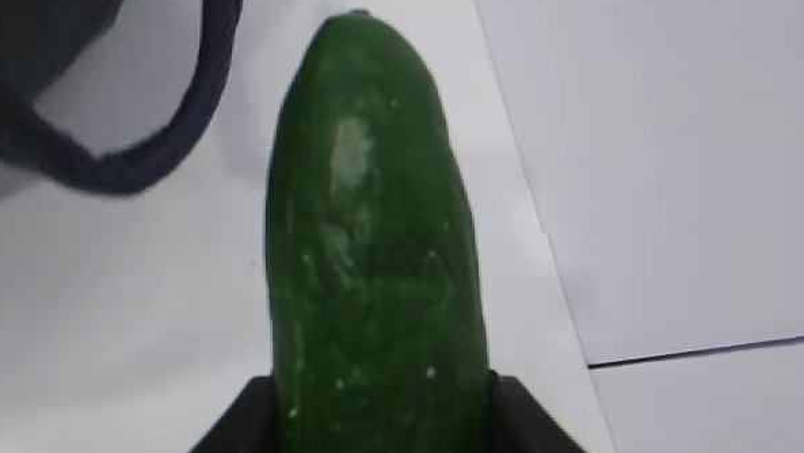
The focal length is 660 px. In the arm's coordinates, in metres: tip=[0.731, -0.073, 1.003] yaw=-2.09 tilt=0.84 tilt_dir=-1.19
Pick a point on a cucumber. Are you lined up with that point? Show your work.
Cucumber: at (378, 332)
Spot straight below the gripper: (106, 413)
Gap right in the picture ≈ -0.019 m (measured in the arm's xy plane; from this camera angle, the point appears right of the landing spot)
Gap up in the picture ≈ 0.011 m
Picture right, in the arm's axes = (cos(yaw), sin(yaw)) = (cos(-2.09), sin(-2.09)) = (-0.496, -0.868)
Picture up, in the arm's axes = (-sin(yaw), cos(yaw)) = (0.868, -0.496)
Move = gap right · picture right + gap up · picture up = -0.019 · (-0.496, -0.868) + 0.011 · (0.868, -0.496) = (0.019, 0.011) m
Goal = tip + move = (0.731, -0.073) + (0.019, 0.011) = (0.750, -0.062) m
Length of the move = √(0.019² + 0.011²) = 0.022 m
Lined up (within 0.02 m)? 0.022 ≥ 0.02, so no
